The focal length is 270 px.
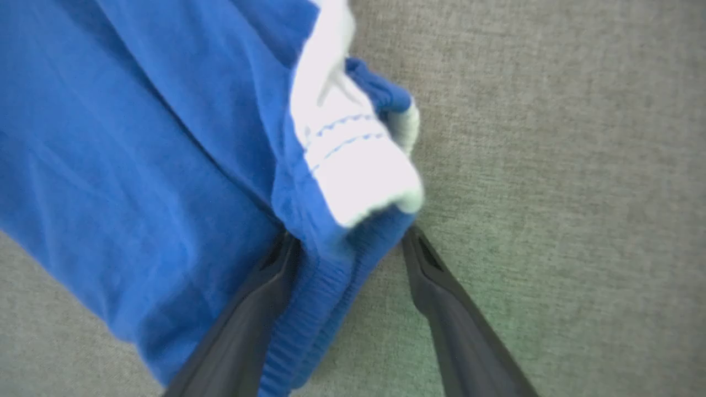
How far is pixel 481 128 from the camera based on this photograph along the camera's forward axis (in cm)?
9.2

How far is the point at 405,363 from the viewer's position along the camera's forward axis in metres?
0.10

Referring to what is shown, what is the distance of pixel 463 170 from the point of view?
92 mm

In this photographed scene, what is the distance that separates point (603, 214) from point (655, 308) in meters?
0.04

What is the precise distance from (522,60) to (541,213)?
0.05 meters

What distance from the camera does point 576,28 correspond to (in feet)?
0.29

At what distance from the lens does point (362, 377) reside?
102 mm

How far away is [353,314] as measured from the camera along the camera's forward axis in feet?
0.33

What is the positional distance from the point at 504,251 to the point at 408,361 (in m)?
0.05

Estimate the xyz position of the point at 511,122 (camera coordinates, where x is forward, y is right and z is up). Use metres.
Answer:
(0.091, 0.053, 0.025)

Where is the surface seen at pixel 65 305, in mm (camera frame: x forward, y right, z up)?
(113, -125, -47)

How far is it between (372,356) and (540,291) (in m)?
0.06

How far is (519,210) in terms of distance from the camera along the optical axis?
91mm

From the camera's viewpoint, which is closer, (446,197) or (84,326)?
(446,197)

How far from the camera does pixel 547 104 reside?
0.295 ft

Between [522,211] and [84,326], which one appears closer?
[522,211]

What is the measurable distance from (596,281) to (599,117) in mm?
56

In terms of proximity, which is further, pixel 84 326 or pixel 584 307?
pixel 84 326

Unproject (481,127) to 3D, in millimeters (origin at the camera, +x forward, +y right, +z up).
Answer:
(92, 44, 23)

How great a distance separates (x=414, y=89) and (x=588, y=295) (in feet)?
0.30

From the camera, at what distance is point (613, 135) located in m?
0.09
